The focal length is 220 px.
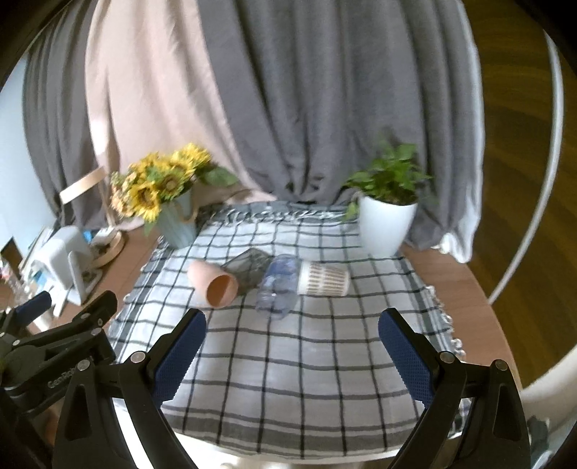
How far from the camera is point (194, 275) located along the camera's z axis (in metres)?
0.413

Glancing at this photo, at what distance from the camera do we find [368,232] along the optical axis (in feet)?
1.651

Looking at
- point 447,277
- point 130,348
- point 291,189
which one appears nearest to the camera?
point 130,348

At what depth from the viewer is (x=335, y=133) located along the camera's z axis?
479 millimetres

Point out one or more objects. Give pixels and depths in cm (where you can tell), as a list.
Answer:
- dark flat packet [249,268]: 50.5 cm
- sunflower vase [176,220]: 52.5 cm
- white plant pot [384,227]: 46.3 cm
- clear plastic bottle [277,286]

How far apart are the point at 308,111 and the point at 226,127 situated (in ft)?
0.839

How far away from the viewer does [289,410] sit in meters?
0.265

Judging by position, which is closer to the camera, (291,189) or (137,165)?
(137,165)

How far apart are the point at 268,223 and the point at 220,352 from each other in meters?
0.404

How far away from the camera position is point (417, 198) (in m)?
0.431

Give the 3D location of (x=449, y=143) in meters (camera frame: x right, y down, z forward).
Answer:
(0.355, -0.233, 0.363)

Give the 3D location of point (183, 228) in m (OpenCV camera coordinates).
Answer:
(-0.291, -0.053, 0.555)

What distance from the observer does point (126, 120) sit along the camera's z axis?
44.8 centimetres

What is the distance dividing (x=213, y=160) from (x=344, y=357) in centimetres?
59.0

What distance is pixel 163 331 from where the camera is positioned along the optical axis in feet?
1.230

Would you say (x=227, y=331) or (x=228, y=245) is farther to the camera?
(x=228, y=245)

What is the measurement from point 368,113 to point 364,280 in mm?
413

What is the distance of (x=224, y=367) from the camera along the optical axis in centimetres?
32.4
